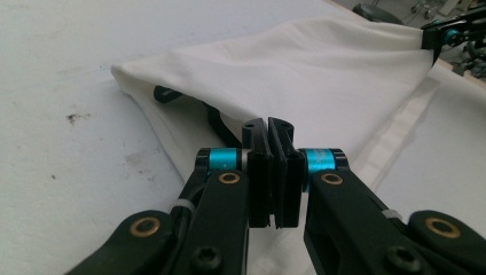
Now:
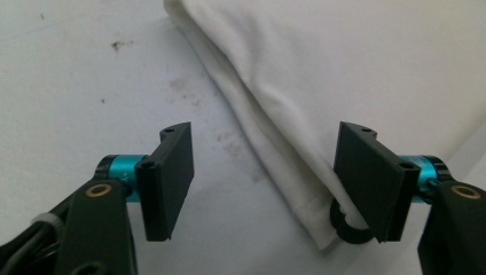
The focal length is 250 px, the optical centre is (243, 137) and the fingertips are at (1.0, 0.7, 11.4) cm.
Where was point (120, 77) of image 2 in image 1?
[75, 151]
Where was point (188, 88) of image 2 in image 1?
[144, 163]
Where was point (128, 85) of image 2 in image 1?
[83, 160]
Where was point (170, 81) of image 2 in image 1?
[126, 156]
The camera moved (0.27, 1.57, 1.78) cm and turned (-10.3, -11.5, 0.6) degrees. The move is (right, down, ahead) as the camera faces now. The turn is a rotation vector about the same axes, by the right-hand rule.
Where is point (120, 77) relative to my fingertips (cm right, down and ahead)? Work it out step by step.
Same point in image 1: (75, 151)
Lens distortion: small
With the camera's turn undone = (75, 151) rotated by (10.3, 11.5, -0.6) degrees = (139, 108)
Disparity in y = 108 - 77 = 31 px
Pixels from centre = 108 - 137 = -29 px
Depth = (focal length * move down - pixels from centre * move ahead) / disparity = (250 * 1.57 - (-29) * 1.78) / 31 = (392.5 - (-51.62)) / 31 = 444.12 / 31 = 14.3 cm
Right of the camera = (x - centre x) * depth / focal length = (120 - 243) * 14.3 / 250 = -7.0 cm
Down from the camera = (y - centre y) * depth / focal length = (77 - 137) * 14.3 / 250 = -3.4 cm
Offset = (right, down, depth) - fingertips = (-7.0, -3.4, 14.3) - (1.0, 0.7, 11.4) = (-8.0, -4.1, 2.9) cm
Between the fingers? no
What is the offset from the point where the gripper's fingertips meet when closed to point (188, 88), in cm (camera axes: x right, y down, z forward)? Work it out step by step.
Same point in image 1: (144, 163)
Lens distortion: small
With the camera's turn undone = (144, 163) rotated by (10.3, 11.5, -0.6) degrees = (199, 118)
Disparity in y = 118 - 88 = 30 px
Pixels from centre = 118 - 137 = -19 px
Depth = (focal length * move down - pixels from centre * move ahead) / disparity = (250 * 1.57 - (-19) * 1.78) / 30 = (392.5 - (-33.82)) / 30 = 426.32 / 30 = 14.2 cm
Right of the camera = (x - centre x) * depth / focal length = (188 - 243) * 14.2 / 250 = -3.1 cm
Down from the camera = (y - centre y) * depth / focal length = (88 - 137) * 14.2 / 250 = -2.8 cm
Offset = (right, down, depth) - fingertips = (-3.1, -2.8, 14.2) - (1.0, 0.7, 11.4) = (-4.1, -3.5, 2.8) cm
Between the fingers? no
